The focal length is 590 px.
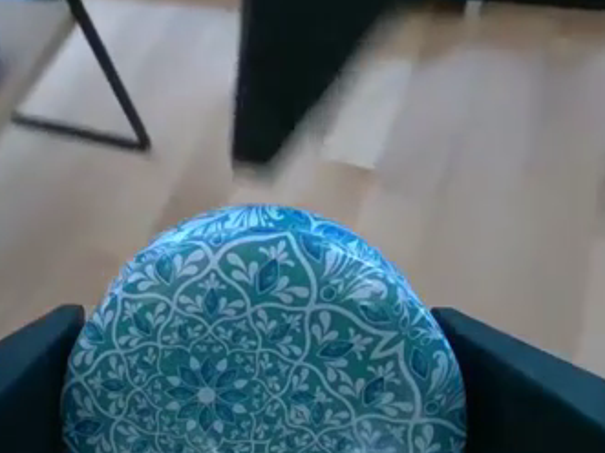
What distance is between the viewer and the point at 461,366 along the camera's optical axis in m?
0.096

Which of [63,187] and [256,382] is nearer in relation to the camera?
[256,382]

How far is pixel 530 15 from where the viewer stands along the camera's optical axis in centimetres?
51.7

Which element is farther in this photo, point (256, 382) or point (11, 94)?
point (11, 94)

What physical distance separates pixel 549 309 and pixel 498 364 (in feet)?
1.045

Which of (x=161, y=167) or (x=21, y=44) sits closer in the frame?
(x=21, y=44)

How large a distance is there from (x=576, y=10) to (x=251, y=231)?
0.515m

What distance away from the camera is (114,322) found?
8.2 cm

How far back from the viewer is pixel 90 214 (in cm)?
44.9

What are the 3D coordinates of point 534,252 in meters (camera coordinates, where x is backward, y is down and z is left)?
(-0.404, 0.017, -0.144)

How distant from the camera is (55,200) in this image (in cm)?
46.0

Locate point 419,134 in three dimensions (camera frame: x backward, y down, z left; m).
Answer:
(-0.463, -0.069, -0.085)

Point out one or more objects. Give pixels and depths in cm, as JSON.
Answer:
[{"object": "blue patterned tin", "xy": [264, 379], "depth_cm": 8.5}]

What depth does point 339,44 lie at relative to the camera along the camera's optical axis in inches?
3.17

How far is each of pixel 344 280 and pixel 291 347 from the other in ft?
0.040

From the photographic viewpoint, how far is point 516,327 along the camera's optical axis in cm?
37.8

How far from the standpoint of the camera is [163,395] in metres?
0.083

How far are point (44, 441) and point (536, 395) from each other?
0.219 ft
